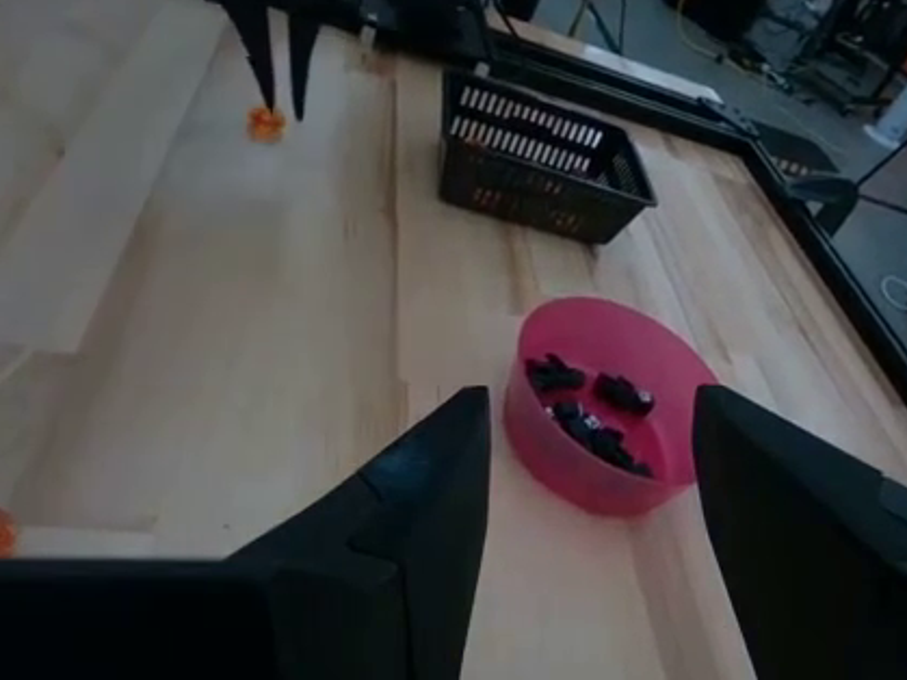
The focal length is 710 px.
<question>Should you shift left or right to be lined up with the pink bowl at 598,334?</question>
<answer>right</answer>
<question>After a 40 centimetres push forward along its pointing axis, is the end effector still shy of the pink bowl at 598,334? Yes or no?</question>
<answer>no</answer>
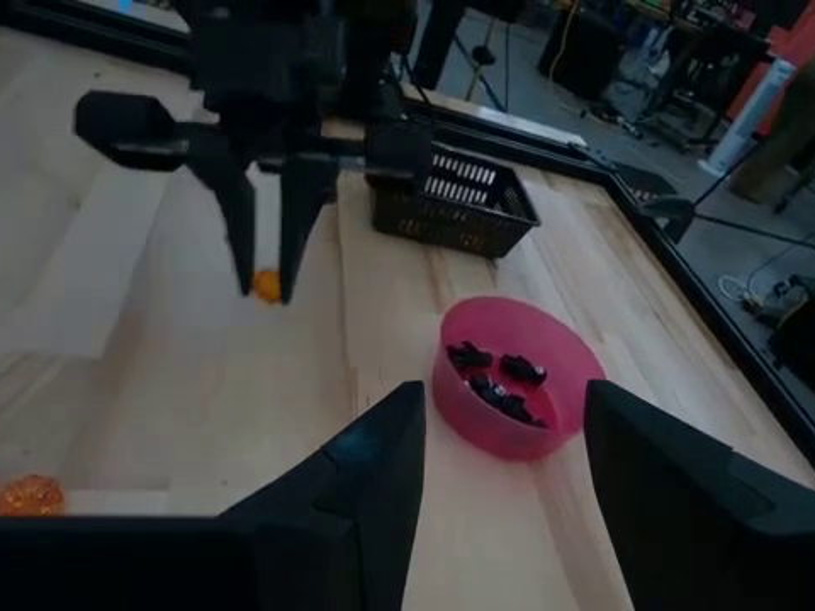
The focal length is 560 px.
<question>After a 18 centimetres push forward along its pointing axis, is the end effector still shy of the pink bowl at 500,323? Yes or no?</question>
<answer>yes</answer>
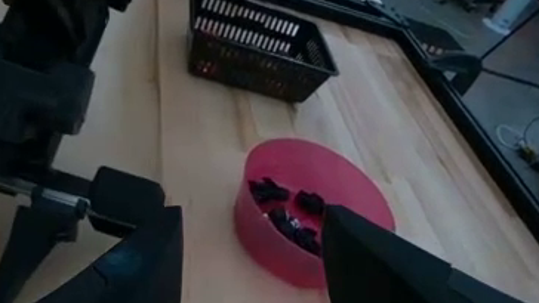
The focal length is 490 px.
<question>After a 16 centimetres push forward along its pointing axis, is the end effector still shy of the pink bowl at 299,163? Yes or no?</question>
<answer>yes</answer>
